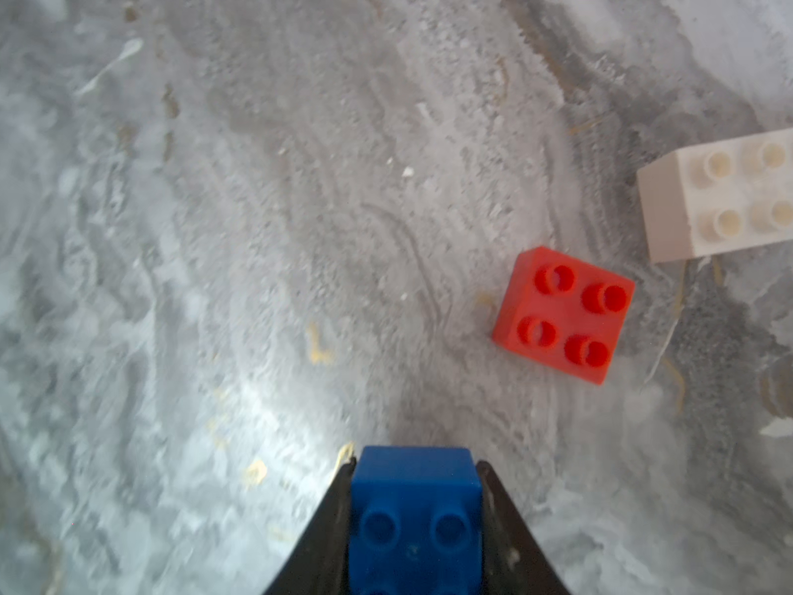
(1) Suppose the white oblong eight-stud plastic brick at (769, 185) and the small blue studded plastic brick at (415, 520) swapped positions. From the camera's view, which side of the small blue studded plastic brick at (415, 520) would the white oblong eight-stud plastic brick at (769, 185) sit on, right or left?
Solution: Left
(2) If the left and right halves of the photo were swapped, would the white oblong eight-stud plastic brick at (769, 185) end up in the left half?
Solution: Yes
(3) In a mirrored copy of this image, which would be further left, the small blue studded plastic brick at (415, 520) or the red square four-stud plastic brick at (562, 313)?
Solution: The red square four-stud plastic brick
(4) Which half of the photo, right or left, would you crop off to get rid of the red square four-stud plastic brick at (562, 313)?
Solution: Right
(5) Which side of the photo, bottom or top, should a crop start from so that the white oblong eight-stud plastic brick at (769, 185) disappears before the red square four-stud plastic brick at (562, 313)?
Solution: Top
